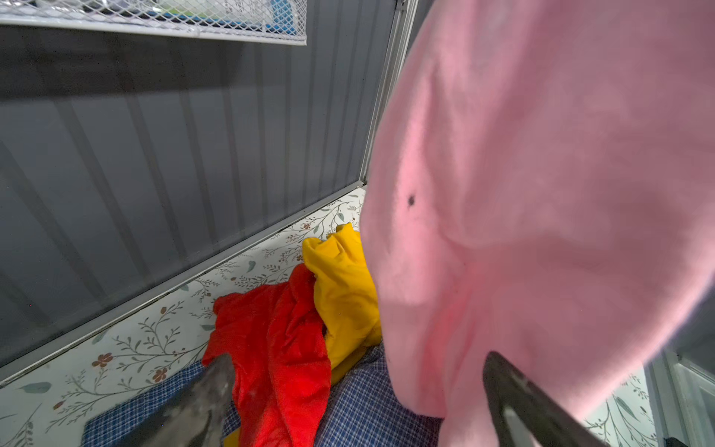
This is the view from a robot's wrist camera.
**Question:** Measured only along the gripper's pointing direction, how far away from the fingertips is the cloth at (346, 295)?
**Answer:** Something like 0.173m.

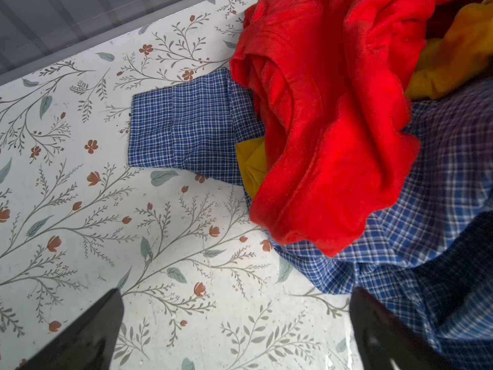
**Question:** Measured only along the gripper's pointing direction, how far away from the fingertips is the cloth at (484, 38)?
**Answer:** Something like 0.097m.

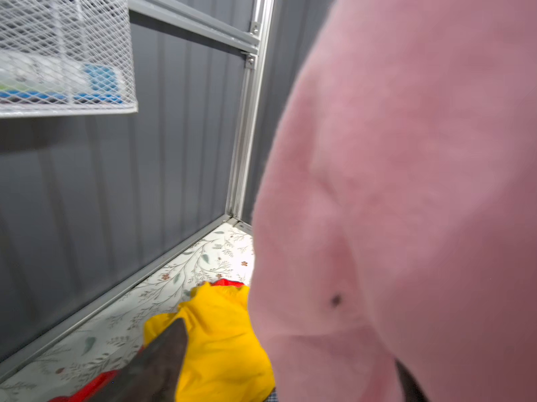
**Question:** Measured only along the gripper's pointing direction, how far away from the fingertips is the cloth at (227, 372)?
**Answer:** Something like 0.082m.

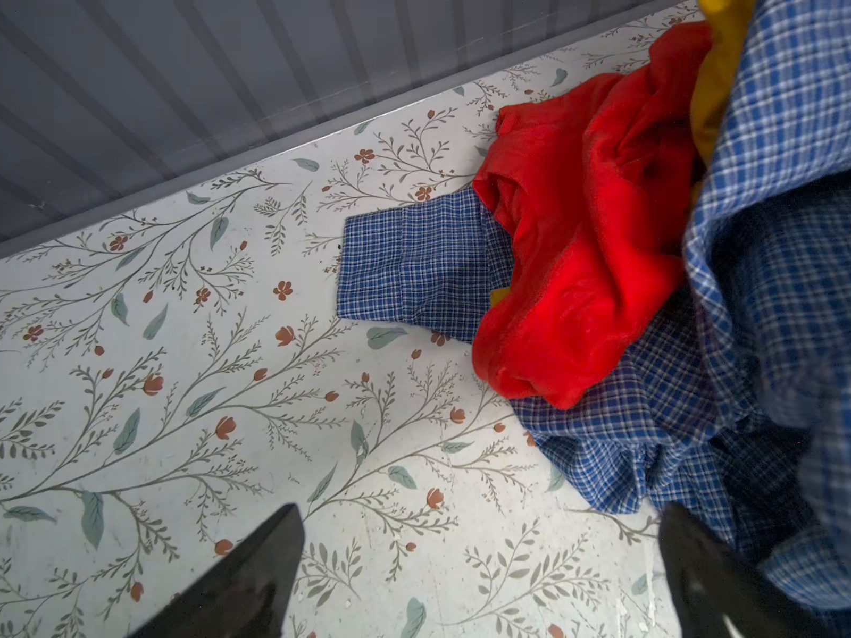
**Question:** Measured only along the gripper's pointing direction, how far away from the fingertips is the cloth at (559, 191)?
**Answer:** Something like 0.180m.

